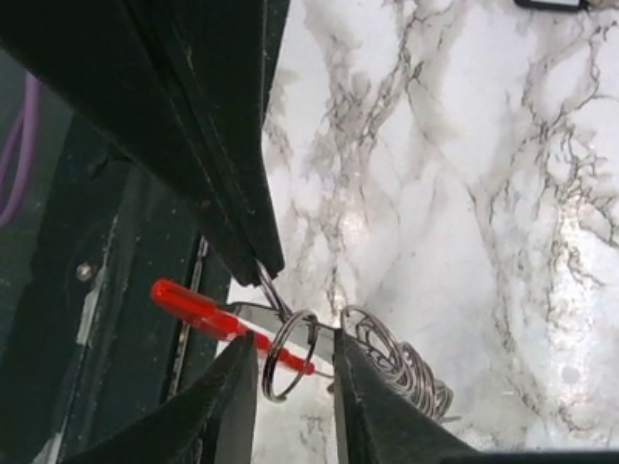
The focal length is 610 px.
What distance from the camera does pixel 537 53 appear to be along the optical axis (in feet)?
1.27

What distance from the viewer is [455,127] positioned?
383 millimetres

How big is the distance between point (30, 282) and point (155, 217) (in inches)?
4.01

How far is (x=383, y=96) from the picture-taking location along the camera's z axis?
15.98 inches

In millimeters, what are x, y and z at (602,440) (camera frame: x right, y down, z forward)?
(149, 105, 297)

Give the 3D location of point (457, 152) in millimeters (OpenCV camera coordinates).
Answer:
(91, -49, 377)

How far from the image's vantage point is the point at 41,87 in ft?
1.62

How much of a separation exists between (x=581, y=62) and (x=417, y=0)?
119mm

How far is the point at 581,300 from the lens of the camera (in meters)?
0.33

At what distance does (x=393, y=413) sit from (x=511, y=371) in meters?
0.25

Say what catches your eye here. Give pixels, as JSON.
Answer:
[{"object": "keyring", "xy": [197, 308]}]

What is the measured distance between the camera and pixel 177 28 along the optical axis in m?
0.09

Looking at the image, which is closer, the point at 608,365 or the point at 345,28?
the point at 608,365

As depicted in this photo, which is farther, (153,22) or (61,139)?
(61,139)

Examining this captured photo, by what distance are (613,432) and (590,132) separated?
17.2 cm

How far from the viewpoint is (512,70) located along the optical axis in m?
0.39

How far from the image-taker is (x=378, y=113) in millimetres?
403

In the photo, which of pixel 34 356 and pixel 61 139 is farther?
pixel 61 139
